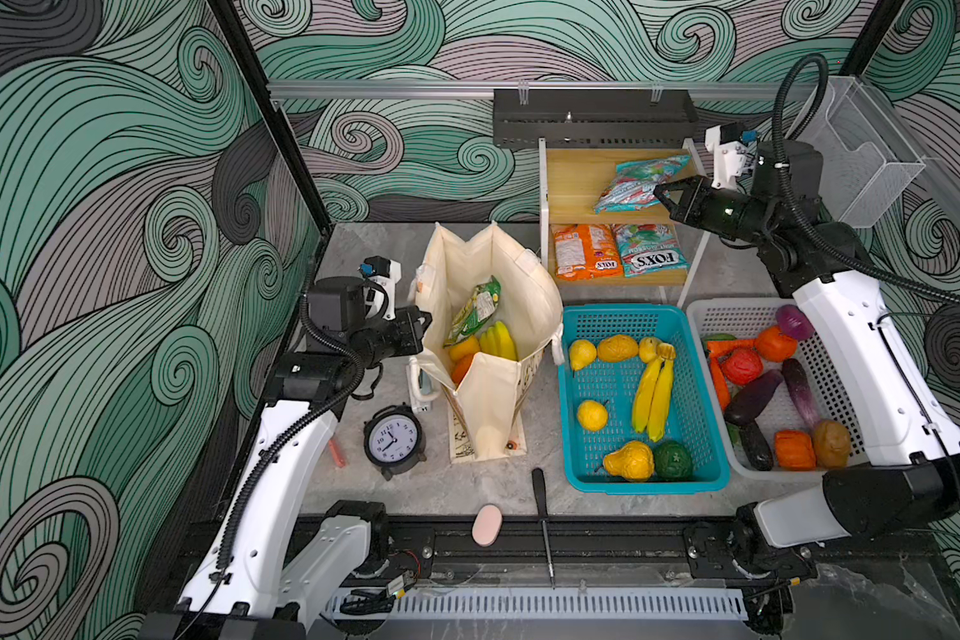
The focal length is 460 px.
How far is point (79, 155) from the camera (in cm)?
58.9
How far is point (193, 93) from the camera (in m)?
0.786
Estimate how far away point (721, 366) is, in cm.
93.3
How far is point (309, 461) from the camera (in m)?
0.470
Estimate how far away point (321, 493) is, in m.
0.814
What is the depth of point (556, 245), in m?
0.952
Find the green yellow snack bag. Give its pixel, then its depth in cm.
(480, 305), 93.9 cm
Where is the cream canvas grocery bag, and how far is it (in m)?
(489, 310), 0.954 m
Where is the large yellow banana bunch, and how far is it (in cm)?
(498, 340), 92.5 cm
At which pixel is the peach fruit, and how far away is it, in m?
(470, 346), 0.935 m
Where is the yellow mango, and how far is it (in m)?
(616, 348), 0.939 m
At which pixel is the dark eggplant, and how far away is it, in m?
(759, 454), 0.814 m
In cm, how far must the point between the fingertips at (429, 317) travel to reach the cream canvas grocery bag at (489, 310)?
21.4
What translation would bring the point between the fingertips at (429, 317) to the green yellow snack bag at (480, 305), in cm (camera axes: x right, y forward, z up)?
6.6, 18.2, 0.3
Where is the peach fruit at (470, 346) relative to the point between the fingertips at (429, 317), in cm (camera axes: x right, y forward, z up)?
4.6, 17.8, -7.9
